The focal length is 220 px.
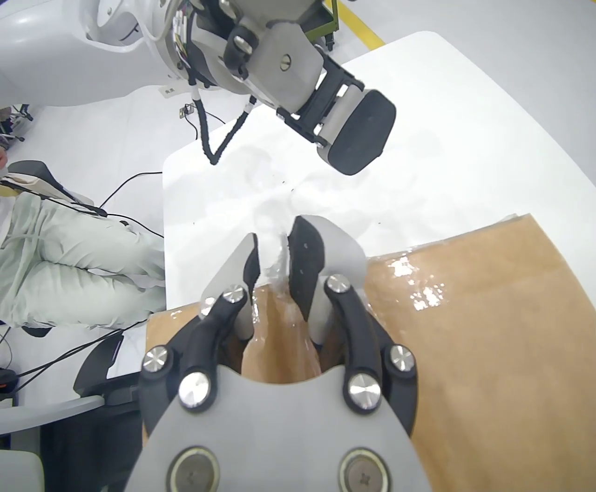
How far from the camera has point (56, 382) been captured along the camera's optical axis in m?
1.054

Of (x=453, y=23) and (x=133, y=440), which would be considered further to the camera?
(x=453, y=23)

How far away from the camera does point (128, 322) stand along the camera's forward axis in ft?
2.054

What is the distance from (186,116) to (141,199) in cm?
66.1

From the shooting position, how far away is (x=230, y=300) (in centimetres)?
8.2

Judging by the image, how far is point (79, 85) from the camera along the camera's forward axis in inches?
7.38

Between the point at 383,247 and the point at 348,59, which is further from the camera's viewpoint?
the point at 348,59

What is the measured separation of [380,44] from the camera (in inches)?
49.79

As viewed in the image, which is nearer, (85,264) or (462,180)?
(462,180)

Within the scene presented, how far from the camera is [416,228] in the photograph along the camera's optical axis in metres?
0.268

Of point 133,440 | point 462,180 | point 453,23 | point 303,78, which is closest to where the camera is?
point 303,78

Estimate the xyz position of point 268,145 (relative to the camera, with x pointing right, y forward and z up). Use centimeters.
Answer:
(-3.9, 39.3, 16.3)

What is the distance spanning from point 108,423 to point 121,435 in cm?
4.3

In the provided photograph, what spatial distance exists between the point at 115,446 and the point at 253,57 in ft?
2.465

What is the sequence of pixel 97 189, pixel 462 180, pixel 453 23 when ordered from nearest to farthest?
1. pixel 462 180
2. pixel 453 23
3. pixel 97 189

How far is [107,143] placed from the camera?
1669 millimetres

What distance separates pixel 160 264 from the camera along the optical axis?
2.226 feet

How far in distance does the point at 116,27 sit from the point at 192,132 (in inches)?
57.27

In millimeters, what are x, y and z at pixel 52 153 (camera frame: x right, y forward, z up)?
(-2200, 1886, 769)

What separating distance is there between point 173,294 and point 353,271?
348 mm

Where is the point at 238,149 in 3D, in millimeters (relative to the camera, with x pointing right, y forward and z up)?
(-99, 414, 163)

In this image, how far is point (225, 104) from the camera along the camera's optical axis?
1.461m

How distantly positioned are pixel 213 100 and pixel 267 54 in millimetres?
1719
